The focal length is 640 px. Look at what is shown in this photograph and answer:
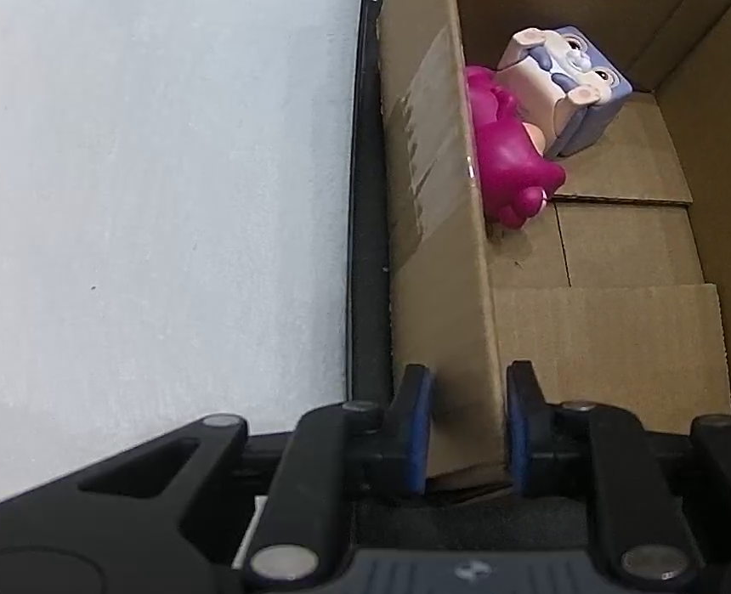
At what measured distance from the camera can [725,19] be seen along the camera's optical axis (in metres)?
0.23

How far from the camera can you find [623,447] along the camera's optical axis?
0.08 meters

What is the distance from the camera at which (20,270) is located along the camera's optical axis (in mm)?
231

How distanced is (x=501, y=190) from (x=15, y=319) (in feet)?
0.65

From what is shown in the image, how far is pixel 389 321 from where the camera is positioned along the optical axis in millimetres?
228

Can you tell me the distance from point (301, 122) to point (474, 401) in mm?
170

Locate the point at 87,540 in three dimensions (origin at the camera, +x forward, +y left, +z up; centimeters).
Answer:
(6.4, 3.2, -2.8)

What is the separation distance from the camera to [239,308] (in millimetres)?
238

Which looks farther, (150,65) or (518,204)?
(150,65)

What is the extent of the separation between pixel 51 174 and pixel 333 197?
0.12 metres

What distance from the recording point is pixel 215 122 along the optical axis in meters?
0.26

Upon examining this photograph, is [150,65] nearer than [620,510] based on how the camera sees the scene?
No

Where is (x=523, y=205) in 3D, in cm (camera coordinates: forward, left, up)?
(23.1, -5.9, 3.4)

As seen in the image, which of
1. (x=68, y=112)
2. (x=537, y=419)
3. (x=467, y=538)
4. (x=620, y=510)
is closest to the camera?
(x=620, y=510)

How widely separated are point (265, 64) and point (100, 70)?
0.08 metres

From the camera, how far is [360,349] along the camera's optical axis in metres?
0.22

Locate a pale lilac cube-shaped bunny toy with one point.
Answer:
(566, 84)

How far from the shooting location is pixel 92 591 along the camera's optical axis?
56mm
